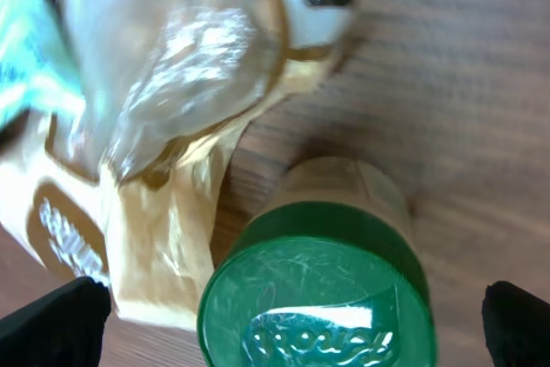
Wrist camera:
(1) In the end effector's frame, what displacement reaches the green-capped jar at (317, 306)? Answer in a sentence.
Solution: Shift 4 mm right, 2 mm down and 0 mm forward.
